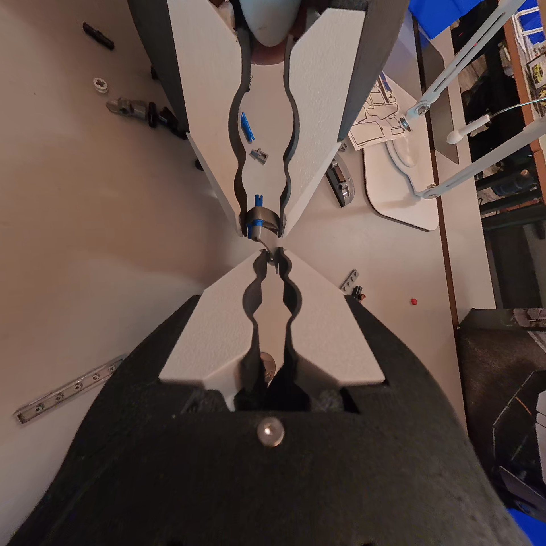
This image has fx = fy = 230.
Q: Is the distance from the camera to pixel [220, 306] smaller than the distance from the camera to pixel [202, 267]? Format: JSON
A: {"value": true}
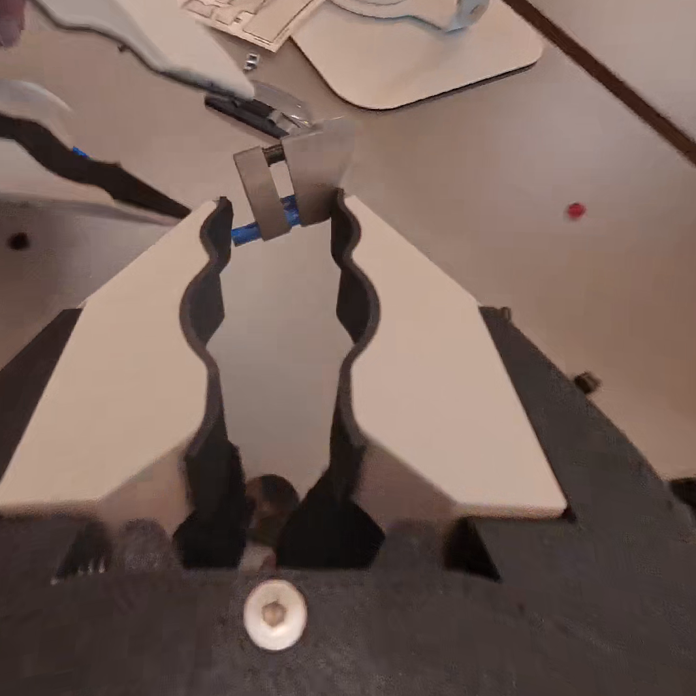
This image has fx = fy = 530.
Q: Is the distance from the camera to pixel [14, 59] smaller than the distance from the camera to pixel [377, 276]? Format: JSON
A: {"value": false}
